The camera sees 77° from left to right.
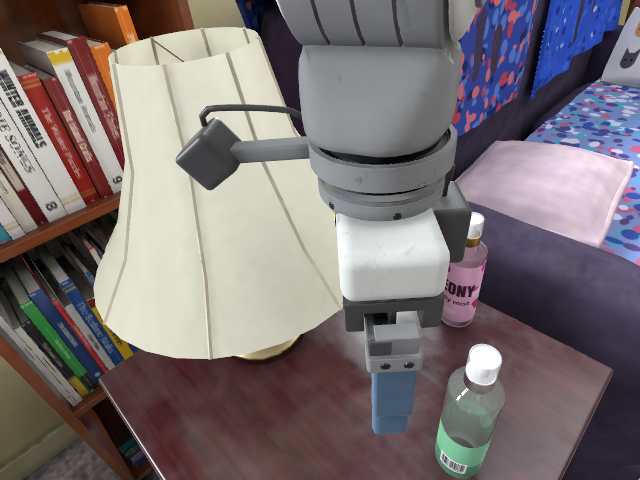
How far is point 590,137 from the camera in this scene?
1.26 metres

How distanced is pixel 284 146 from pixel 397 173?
0.06 metres

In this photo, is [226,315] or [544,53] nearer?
[226,315]

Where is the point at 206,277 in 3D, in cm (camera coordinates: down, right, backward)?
(3.4, -10.2, -36.2)

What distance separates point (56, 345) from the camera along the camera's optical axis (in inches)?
27.59

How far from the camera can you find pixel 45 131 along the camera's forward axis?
1.851 feet

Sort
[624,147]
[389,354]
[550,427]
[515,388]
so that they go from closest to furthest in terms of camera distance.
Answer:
[389,354], [550,427], [515,388], [624,147]

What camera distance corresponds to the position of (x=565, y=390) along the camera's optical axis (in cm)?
48.0

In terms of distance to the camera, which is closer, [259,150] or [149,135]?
[259,150]

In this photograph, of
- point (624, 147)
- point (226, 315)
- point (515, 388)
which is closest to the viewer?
point (226, 315)

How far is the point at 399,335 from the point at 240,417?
380 mm

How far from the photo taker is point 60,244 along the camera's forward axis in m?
0.76

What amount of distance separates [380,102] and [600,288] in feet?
1.97

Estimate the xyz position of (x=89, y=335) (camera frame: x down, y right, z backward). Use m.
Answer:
(0.176, -0.424, -0.737)

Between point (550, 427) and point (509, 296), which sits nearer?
point (550, 427)

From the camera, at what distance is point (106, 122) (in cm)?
61.9

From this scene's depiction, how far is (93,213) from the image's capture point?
640mm

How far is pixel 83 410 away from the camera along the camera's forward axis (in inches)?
30.38

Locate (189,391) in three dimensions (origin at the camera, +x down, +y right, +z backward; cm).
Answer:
(19.8, -17.1, -52.4)

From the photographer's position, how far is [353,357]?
21.35 inches

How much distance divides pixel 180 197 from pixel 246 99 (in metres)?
0.10

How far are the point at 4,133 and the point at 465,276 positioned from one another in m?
0.63

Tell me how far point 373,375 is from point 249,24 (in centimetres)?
82.8
